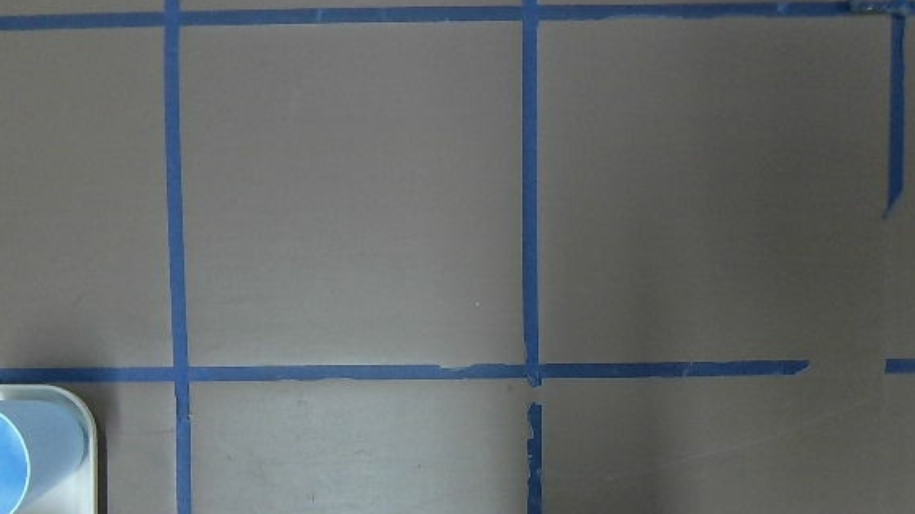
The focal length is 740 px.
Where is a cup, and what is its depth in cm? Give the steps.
Location: (10, 449)
Edge pixels: (15, 401), (15, 511)
Span in pixels = 511 - 401 = 110 px
Physical span: about 6.6 cm
Distance from the camera = focal length * physical span / span in pixels = 740 * 6.6 / 110 = 44.4 cm
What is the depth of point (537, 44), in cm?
49.5
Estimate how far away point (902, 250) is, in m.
0.498
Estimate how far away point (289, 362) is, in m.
0.508
